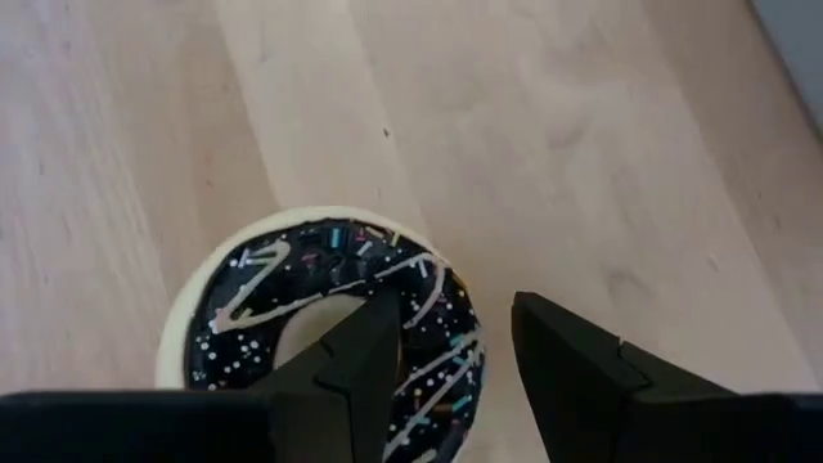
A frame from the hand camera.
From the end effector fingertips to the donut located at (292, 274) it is 4.2 cm.
